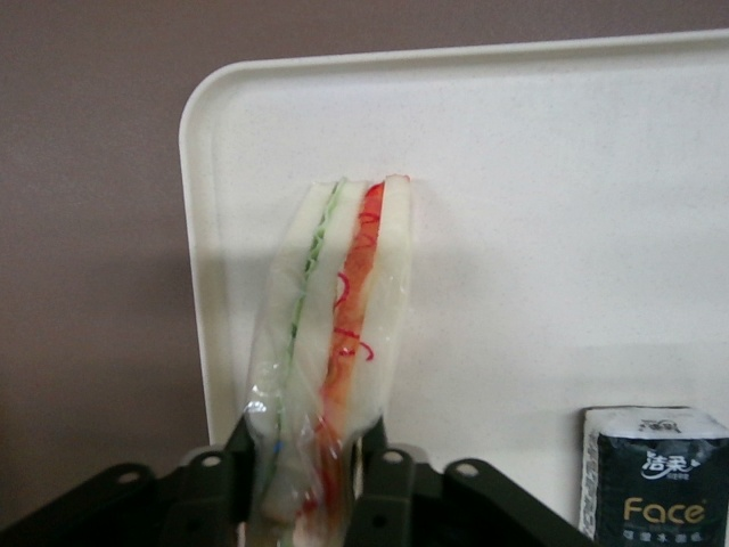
For the jaws to point directly at the sandwich at (330, 342), the camera frame direction is up.
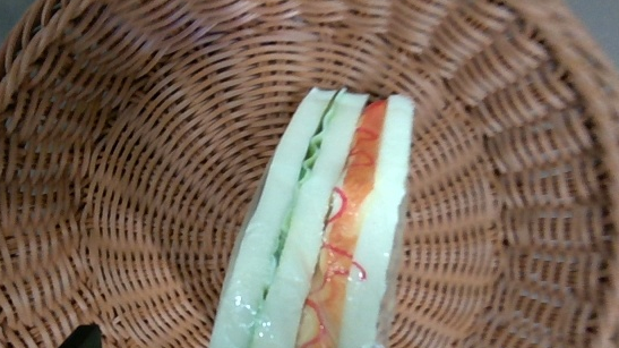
For the jaws to point directly at the sandwich at (304, 279), the camera frame direction is up.
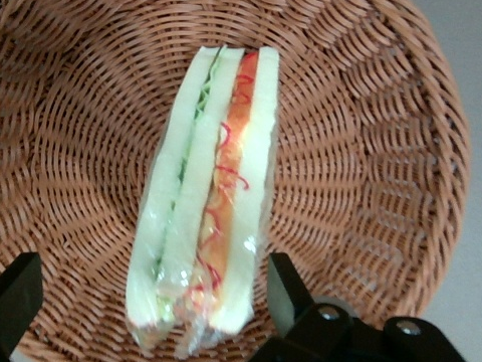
For the jaws to point directly at the sandwich at (208, 192), the camera frame direction is up.
